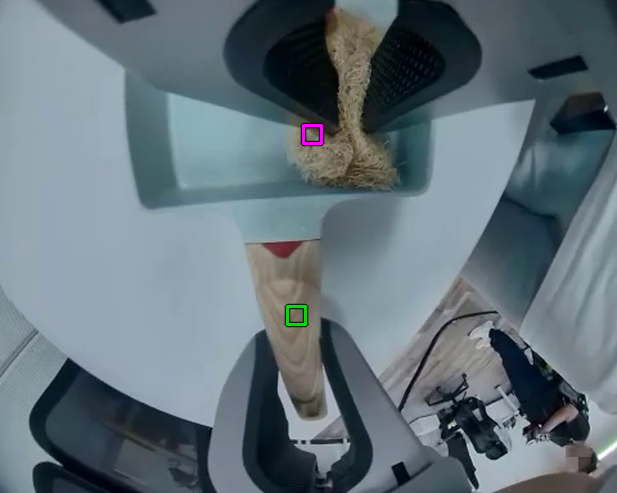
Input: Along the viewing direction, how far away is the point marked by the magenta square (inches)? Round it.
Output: 4 inches
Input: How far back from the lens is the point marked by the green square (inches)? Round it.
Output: 4 inches
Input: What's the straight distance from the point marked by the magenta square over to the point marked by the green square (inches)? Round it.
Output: 4 inches
